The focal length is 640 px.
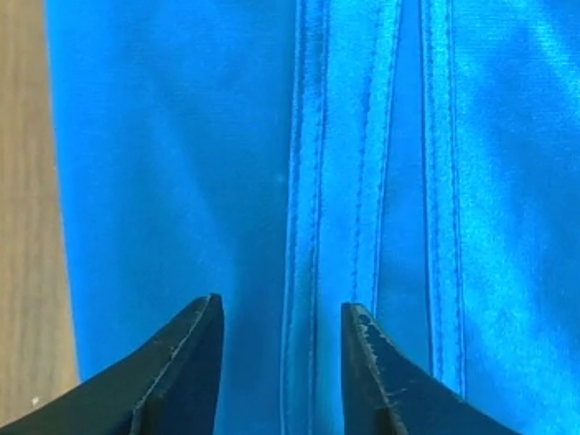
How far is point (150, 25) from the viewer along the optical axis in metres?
0.161

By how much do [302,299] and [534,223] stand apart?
6.4 centimetres

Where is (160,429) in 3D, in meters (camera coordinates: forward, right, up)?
(0.087, -0.017, -0.028)

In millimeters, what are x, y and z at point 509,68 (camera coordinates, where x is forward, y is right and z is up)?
(163, 57, 38)

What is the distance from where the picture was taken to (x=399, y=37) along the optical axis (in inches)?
6.54

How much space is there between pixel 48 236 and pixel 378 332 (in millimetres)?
114

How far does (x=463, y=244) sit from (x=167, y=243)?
0.256 ft

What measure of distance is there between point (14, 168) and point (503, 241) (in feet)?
0.461

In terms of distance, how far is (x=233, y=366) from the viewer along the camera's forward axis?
170 mm

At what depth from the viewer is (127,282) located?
165mm

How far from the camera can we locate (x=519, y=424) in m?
0.171

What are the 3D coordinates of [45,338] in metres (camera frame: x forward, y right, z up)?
(0.198, -0.074, -0.037)

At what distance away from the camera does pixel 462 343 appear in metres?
0.173

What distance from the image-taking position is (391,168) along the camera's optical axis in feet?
0.558

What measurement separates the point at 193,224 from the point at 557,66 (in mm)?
101

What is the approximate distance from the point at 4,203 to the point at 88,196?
0.044 metres

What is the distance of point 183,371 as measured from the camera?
10.2cm

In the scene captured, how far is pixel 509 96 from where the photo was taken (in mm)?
163
